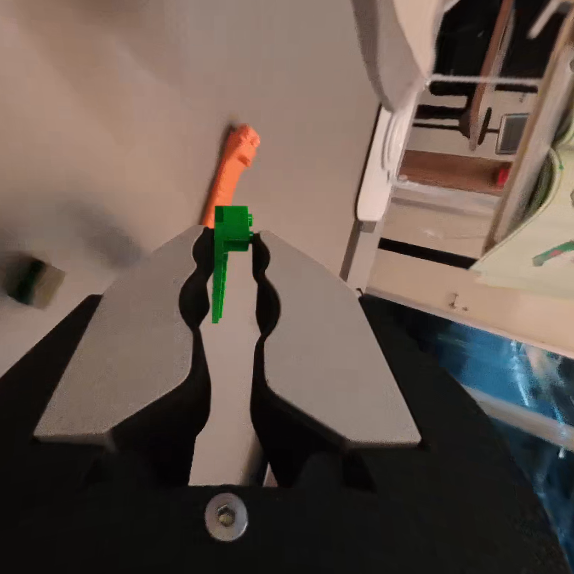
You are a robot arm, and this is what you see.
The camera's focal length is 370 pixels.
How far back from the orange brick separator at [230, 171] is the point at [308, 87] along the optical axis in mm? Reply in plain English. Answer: The point at [308, 87] is farther by 67 mm.
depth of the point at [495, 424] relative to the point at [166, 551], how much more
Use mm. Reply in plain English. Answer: Something like 3989 mm.
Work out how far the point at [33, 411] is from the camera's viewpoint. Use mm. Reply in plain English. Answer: The depth is 62 mm.
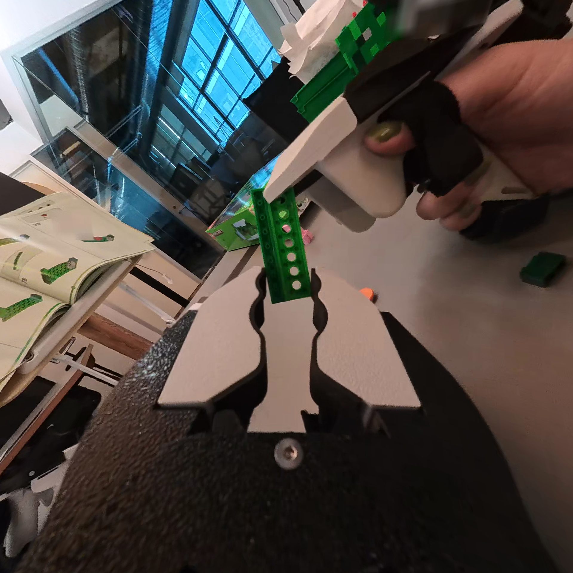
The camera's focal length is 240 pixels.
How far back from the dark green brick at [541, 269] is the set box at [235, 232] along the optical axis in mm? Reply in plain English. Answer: The set box at [235, 232] is farther by 383 mm.
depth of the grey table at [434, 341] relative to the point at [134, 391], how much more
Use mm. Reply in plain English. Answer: Something like 79 mm.
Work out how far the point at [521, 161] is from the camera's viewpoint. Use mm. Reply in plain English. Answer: The depth is 126 mm.
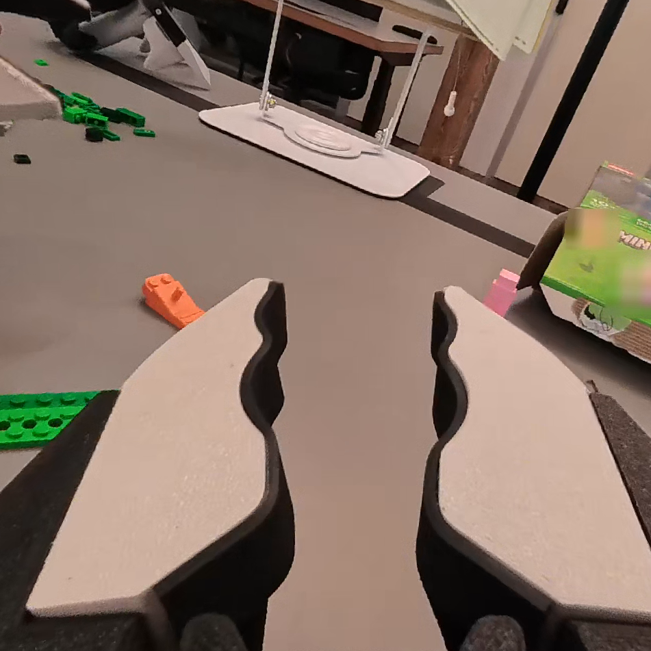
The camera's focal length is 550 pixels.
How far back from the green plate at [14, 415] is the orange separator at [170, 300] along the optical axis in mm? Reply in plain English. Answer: The orange separator at [170, 300] is farther by 77 mm.
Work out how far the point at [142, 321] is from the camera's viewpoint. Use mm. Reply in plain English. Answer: The depth is 272 mm.
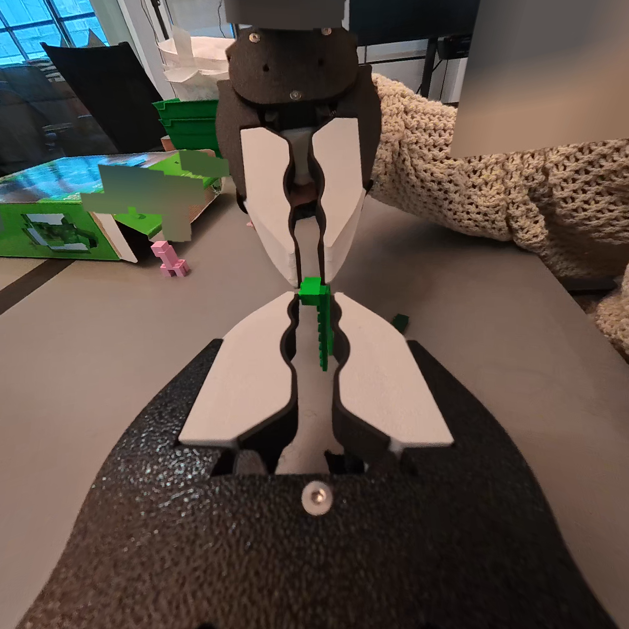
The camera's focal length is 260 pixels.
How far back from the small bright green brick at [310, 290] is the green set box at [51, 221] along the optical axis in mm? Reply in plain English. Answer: The green set box at [51, 221] is farther by 173 mm.
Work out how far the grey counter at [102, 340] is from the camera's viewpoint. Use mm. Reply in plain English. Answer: The depth is 241 mm.
